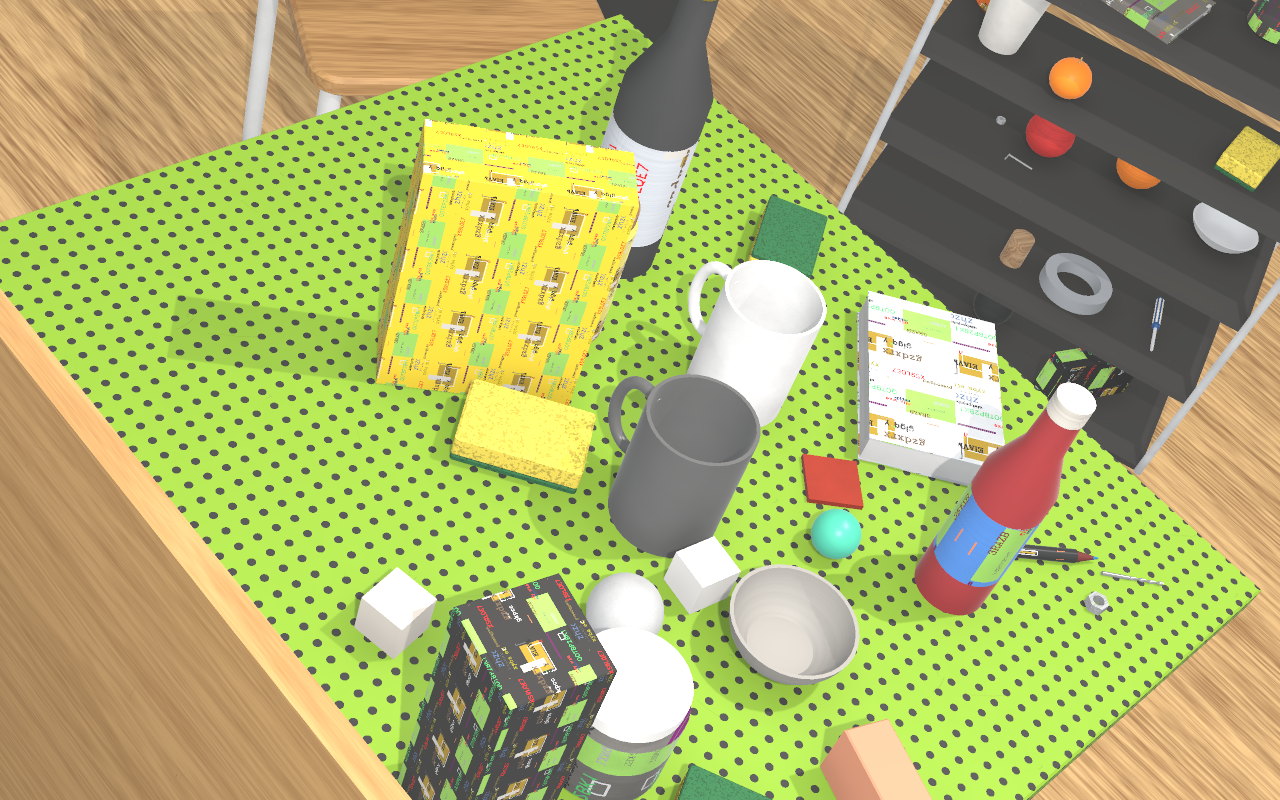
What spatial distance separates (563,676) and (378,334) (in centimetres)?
49.2

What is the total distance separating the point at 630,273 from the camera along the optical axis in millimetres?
1504

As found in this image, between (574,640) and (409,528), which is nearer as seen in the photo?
(574,640)

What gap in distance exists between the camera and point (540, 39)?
2320mm

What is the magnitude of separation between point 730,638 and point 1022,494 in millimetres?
241

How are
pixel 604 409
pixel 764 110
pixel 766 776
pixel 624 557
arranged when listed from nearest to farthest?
pixel 766 776
pixel 624 557
pixel 604 409
pixel 764 110

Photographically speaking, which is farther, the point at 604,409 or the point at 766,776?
the point at 604,409

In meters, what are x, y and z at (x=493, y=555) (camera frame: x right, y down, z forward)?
(-0.109, 0.116, 1.273)

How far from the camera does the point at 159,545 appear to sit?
99.1 cm

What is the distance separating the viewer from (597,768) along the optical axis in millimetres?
1122

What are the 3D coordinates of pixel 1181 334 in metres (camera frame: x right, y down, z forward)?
(0.867, -0.105, 2.731)

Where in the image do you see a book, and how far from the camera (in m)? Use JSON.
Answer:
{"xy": [926, 389], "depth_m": 1.474}

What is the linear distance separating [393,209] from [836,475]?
0.448m

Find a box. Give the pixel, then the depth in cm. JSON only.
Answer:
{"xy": [503, 261], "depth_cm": 126.0}

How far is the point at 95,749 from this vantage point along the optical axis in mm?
1236

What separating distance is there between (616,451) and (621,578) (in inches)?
6.81

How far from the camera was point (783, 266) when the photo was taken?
4.583ft

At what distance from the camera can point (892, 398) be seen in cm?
145.5

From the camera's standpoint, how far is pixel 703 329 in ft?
4.748
